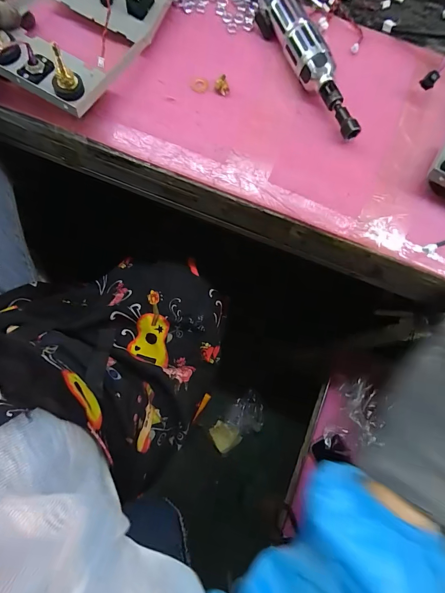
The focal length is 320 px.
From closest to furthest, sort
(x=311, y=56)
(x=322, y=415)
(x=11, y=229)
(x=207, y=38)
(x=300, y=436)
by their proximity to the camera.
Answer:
1. (x=311, y=56)
2. (x=207, y=38)
3. (x=11, y=229)
4. (x=322, y=415)
5. (x=300, y=436)

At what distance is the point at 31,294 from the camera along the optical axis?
492 millimetres

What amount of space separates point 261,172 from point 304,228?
8.3cm

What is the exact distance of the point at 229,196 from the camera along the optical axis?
38.0 cm

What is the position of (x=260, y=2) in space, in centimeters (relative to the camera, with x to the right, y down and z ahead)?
(4.6, -35.7, 41.4)

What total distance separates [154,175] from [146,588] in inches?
15.85

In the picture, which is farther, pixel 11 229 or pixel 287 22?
pixel 11 229

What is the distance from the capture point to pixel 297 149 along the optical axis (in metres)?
0.39

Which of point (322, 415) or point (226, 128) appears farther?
point (322, 415)

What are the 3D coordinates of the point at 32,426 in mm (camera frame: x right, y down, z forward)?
(-134, 93, 220)

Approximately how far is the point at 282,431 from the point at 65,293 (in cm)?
76.3

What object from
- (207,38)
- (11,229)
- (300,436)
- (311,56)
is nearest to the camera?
(311,56)

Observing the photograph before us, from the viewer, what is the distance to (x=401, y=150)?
392 mm

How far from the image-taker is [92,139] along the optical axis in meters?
0.39

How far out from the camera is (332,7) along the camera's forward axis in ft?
1.43

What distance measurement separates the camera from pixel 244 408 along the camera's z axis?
3.211 ft

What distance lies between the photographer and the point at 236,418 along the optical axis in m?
0.97

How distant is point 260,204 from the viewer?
0.38 m

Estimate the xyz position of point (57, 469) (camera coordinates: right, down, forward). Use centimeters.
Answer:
(-12.0, 12.6, 22.3)

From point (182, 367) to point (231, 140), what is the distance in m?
0.32

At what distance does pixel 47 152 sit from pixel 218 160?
9.75 inches

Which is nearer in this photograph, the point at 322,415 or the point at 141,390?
the point at 141,390

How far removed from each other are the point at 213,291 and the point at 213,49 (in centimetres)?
32.7
